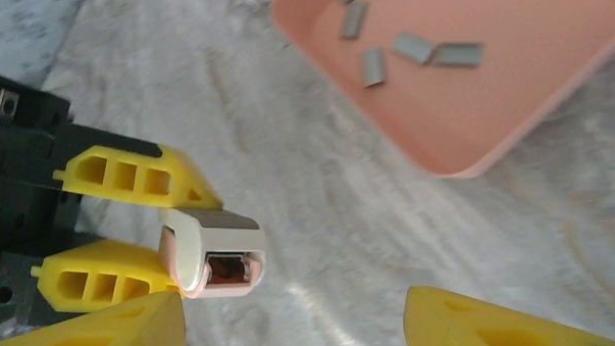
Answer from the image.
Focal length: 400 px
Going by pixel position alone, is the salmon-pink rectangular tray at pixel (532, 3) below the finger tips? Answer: no
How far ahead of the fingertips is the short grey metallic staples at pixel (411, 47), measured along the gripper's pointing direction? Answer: 7.2 inches
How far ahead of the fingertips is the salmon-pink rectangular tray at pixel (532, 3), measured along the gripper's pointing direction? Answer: 6.3 inches
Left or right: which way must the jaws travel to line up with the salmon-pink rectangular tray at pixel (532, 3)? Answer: right
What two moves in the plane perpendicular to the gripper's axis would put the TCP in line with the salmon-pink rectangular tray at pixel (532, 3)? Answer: right: 5.2 inches; up: 2.2 inches
